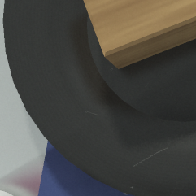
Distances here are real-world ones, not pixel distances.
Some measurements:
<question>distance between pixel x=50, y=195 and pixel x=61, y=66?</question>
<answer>It comes to 74mm.</answer>
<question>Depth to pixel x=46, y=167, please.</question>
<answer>About 206mm from the camera.</answer>
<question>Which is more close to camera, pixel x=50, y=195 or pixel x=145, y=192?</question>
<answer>Closer: pixel x=145, y=192</answer>
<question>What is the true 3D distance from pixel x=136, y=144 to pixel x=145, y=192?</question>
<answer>They're about 26mm apart.</answer>
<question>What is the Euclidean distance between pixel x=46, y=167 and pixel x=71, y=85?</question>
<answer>It's about 51mm.</answer>
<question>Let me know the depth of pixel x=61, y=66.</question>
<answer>About 197mm from the camera.</answer>
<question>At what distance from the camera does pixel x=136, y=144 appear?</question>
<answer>184mm or so.</answer>
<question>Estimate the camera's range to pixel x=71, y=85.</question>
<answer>195mm.</answer>
